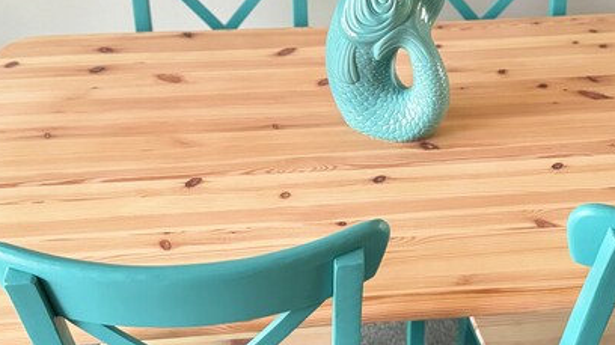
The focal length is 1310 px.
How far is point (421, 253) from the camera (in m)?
1.797
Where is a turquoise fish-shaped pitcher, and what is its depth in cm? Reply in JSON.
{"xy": [376, 50], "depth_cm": 195.1}
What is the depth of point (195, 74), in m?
2.232
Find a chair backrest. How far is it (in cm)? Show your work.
Pixel: (190, 308)
Opposite edges: (33, 344), (359, 320)
Size in pixels = sqrt((359 - 33)**2 + (344 - 320)**2) = 327 px
True size ~ 38.3 cm
Depth = focal length * true size / size in pixels = 1310 * 38.3 / 327 = 153.4 cm
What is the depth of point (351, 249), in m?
1.536
